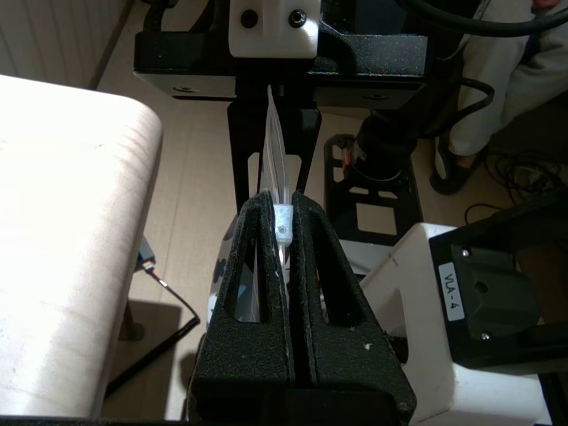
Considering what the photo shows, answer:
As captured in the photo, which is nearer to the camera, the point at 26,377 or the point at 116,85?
the point at 26,377

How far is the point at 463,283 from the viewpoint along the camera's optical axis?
26.8 cm

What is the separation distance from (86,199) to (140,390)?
2.522 feet

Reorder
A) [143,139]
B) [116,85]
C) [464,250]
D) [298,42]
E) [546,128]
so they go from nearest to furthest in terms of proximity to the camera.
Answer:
[298,42] → [464,250] → [143,139] → [116,85] → [546,128]

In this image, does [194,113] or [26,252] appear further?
[194,113]

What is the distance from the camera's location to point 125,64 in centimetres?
153.1

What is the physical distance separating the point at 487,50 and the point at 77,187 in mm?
1358

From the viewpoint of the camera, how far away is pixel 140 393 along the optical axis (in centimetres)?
89.7

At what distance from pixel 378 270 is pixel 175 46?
11.90 inches

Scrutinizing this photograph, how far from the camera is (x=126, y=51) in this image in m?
1.57

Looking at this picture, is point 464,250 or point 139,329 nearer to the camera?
point 464,250

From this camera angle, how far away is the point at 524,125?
1.94 metres

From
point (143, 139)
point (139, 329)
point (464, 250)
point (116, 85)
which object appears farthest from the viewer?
point (116, 85)

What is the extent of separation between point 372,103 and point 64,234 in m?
0.24

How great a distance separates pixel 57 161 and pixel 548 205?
362 mm

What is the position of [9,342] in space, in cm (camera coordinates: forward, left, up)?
(22.6, 17.3, -8.2)

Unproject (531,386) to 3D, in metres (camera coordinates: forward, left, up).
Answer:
(0.252, -0.154, -0.109)

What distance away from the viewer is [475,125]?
4.570 feet

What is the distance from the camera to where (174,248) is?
112.5 centimetres

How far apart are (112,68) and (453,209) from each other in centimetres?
145.4

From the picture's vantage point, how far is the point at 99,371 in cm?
25.6

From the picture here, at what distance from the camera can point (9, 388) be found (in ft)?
0.70

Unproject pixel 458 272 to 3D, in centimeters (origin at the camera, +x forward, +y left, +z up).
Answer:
(27.4, -11.9, -4.1)
